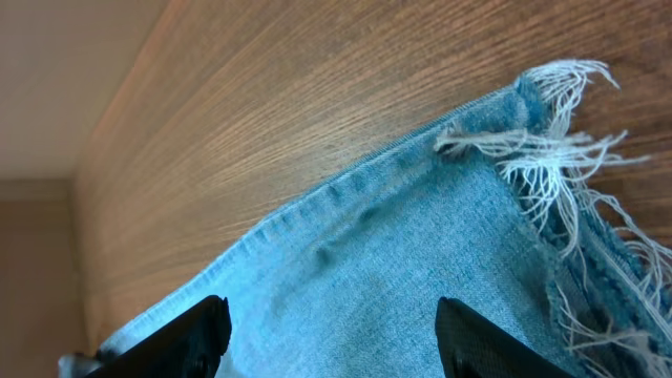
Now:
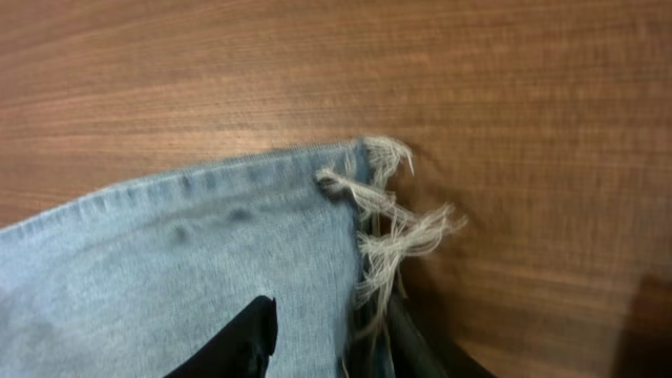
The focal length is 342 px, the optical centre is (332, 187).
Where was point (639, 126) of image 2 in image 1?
out of view
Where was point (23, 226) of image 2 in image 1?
[226, 257]
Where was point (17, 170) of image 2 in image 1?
[205, 211]
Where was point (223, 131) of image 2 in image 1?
[418, 72]
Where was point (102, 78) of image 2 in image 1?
[257, 90]
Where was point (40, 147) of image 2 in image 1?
[219, 182]
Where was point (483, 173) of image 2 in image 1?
out of view
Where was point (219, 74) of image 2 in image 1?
[391, 12]
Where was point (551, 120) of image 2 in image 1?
out of view
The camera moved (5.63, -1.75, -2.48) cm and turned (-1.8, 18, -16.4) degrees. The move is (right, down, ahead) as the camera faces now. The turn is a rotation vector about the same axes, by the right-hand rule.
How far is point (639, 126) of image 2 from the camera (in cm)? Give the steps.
In image 1: out of view, so can't triangulate
Estimated depth ≈ 9.4 cm
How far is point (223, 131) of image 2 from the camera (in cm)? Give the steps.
In image 1: (418, 72)
Lens distortion: small
With the camera's turn undone = (418, 72) rotated by (1.8, -18, 16.4) degrees = (340, 78)
Parallax in x = 340 - 223 = 117 px
Pixels from centre = 340 - 332 = 8 px
Depth = (focal length * move right - pixels from centre * move ahead) / parallax = (342 * 5.63 - 8 * (-2.48)) / 117 = (1925.46 - (-19.84)) / 117 = 1945.3 / 117 = 16.6 cm
